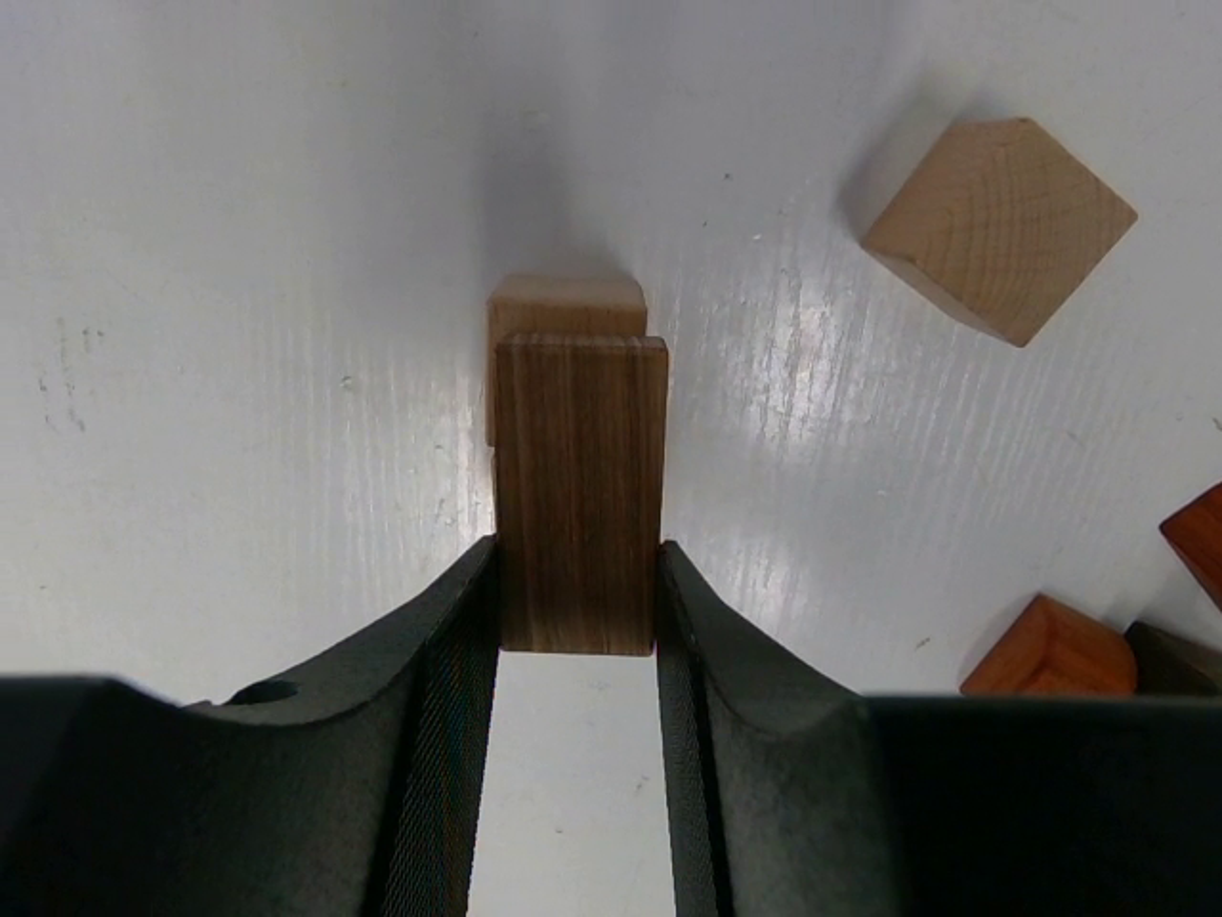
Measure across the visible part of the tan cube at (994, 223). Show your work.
Physical size ≈ 4.0 cm
Edges: (922, 161), (1072, 291)
Apparent size = √((1072 - 922)² + (291 - 161)²) = 198 px
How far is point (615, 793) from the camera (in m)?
0.22
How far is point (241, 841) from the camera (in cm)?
5.1
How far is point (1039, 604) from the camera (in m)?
0.20
